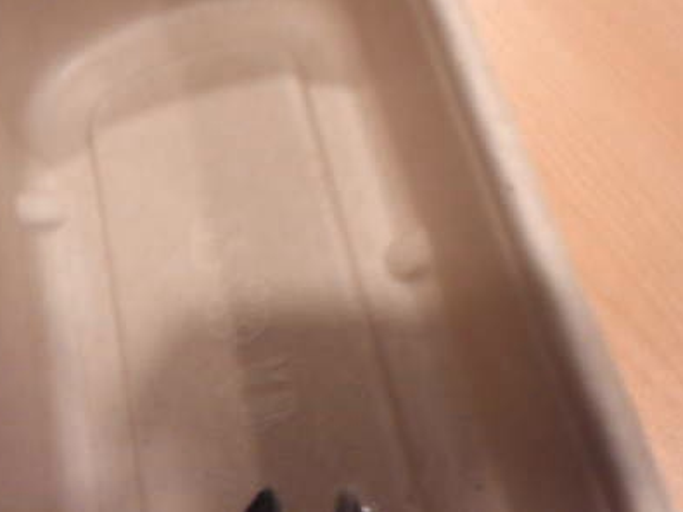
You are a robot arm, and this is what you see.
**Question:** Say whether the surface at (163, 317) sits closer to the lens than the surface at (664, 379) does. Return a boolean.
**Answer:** False

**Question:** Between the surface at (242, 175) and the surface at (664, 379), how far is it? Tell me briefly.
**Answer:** approx 3.7 in

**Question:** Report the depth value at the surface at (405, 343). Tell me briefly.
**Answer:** Maybe 6.0 in.

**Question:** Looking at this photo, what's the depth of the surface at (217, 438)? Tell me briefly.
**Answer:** Depth: 6.1 in.

